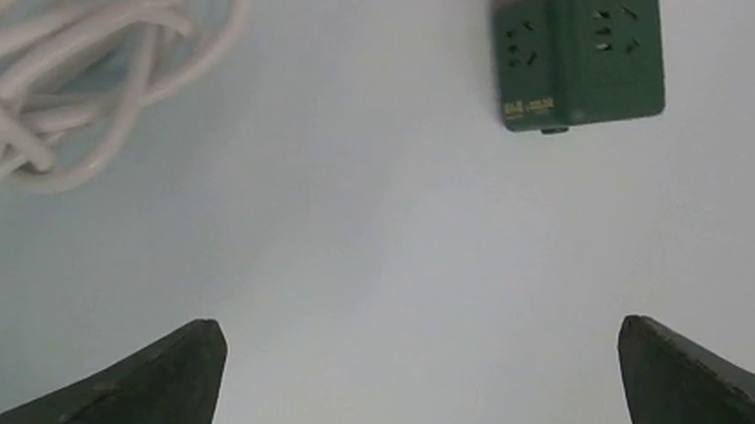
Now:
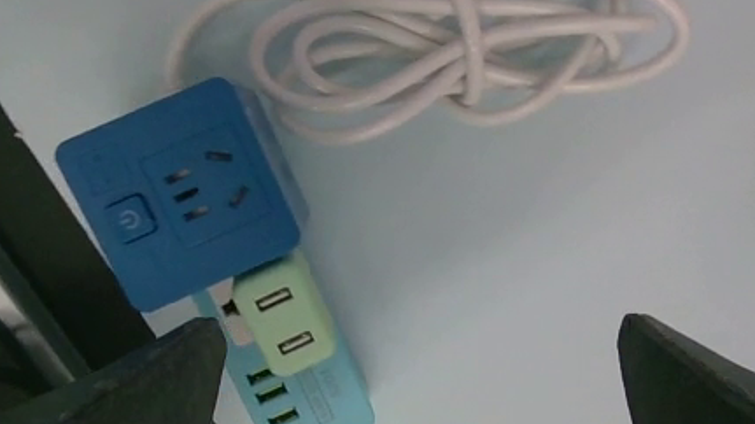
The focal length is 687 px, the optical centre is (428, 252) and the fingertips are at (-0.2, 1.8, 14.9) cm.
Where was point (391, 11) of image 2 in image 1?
out of view
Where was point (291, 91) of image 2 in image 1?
out of view
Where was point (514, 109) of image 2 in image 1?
[97, 150]
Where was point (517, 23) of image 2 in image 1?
[29, 56]
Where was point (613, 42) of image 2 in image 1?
[174, 19]
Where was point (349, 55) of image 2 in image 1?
out of view
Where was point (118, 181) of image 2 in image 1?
out of view
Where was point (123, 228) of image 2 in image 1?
out of view
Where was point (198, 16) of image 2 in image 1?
out of view
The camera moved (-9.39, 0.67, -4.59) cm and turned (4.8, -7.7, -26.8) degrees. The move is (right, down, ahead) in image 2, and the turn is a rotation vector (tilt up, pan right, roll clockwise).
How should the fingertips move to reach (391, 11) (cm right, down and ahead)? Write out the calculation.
Same point in image 1: out of view, so can't triangulate
Depth: about 27.1 cm
Right of the camera = (x - centre x) * depth / focal length = (391 - 428) * 27.1 / 687 = -1.5 cm
Down from the camera = (y - centre y) * depth / focal length = (11 - 252) * 27.1 / 687 = -9.5 cm
Offset = (right, down, depth) - fingertips = (-1.5, -9.5, 27.1) - (-0.2, 1.8, 14.9) = (-1.3, -11.3, 12.2) cm
Is that point where the fingertips would close? no
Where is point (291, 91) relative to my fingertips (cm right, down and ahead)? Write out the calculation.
Same point in image 1: out of view, so can't triangulate
Depth: about 27.2 cm
Right of the camera = (x - centre x) * depth / focal length = (291 - 428) * 27.2 / 687 = -5.4 cm
Down from the camera = (y - centre y) * depth / focal length = (91 - 252) * 27.2 / 687 = -6.4 cm
Offset = (right, down, depth) - fingertips = (-5.4, -6.4, 27.2) - (-0.2, 1.8, 14.9) = (-5.2, -8.2, 12.3) cm
Is that point where the fingertips would close? no
